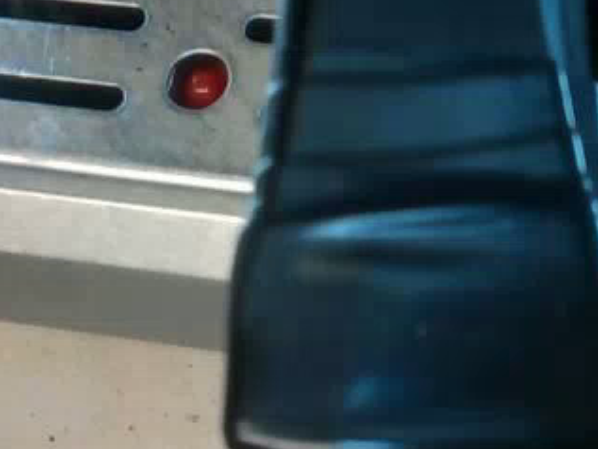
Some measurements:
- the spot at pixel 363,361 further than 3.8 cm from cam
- yep
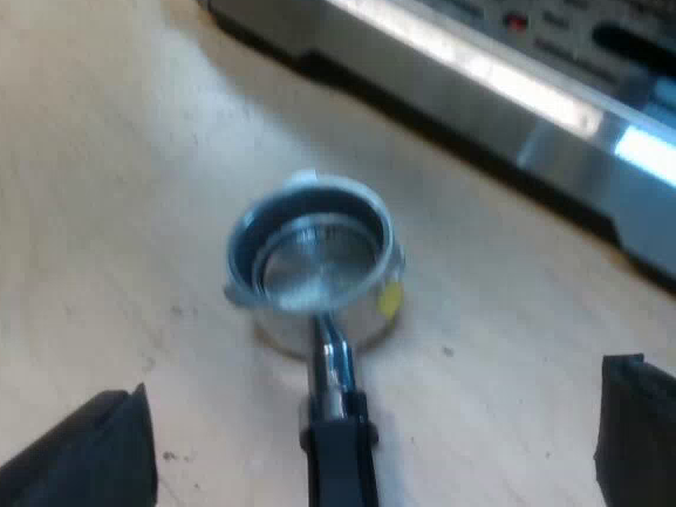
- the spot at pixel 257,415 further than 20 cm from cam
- yep
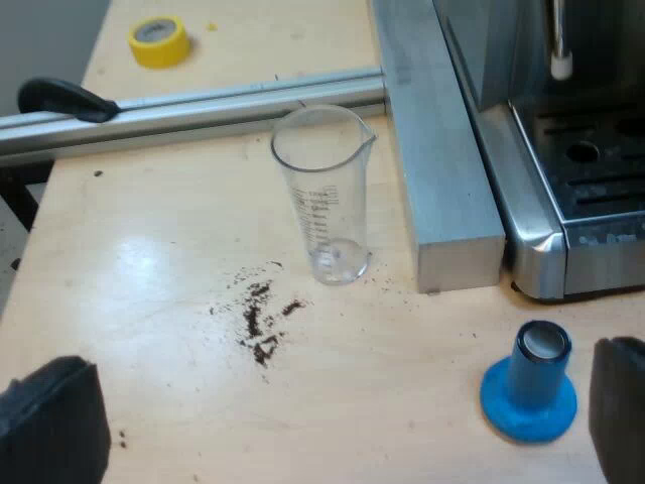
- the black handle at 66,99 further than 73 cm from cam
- nope
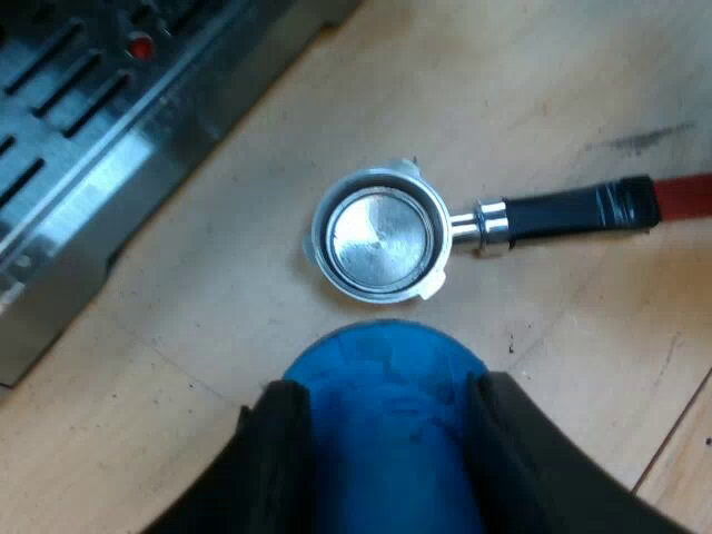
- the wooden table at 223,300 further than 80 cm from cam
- nope
